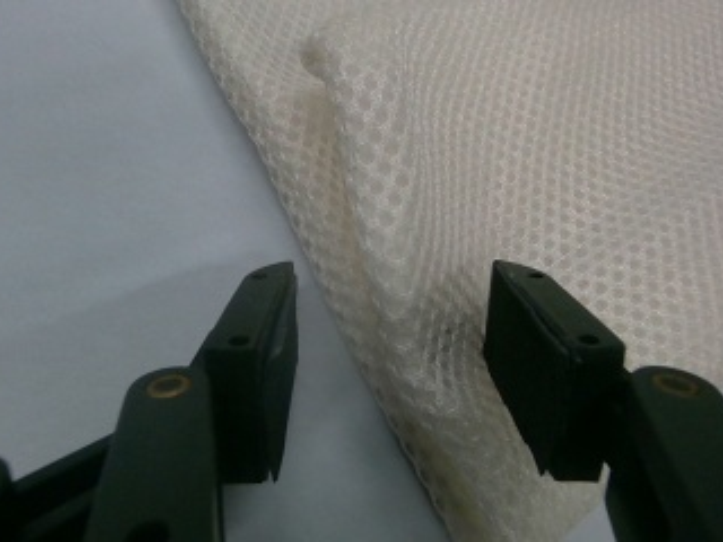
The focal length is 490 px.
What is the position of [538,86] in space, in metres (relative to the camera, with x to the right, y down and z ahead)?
(0.064, -0.067, 0.179)

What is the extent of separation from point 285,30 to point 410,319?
11.0 cm

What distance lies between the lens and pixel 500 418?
0.11 m

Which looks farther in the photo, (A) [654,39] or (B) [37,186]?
(A) [654,39]

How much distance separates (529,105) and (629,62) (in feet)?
0.23

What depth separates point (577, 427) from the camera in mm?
74

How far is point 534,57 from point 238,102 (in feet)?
0.37

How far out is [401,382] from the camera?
0.10 m

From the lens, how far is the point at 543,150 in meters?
0.17

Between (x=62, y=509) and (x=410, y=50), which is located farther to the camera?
(x=410, y=50)

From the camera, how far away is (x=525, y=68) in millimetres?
181

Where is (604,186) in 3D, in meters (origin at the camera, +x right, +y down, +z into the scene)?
(0.083, -0.029, 0.170)

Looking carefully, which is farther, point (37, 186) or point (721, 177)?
point (721, 177)

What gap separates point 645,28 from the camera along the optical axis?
21.9 cm

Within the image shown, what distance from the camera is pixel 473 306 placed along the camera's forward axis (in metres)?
0.12

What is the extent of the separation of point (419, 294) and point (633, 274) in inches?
3.45

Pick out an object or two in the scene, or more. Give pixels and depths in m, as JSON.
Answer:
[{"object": "cloth", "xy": [565, 170], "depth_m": 0.166}]

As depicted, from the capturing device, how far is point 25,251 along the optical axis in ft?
0.40
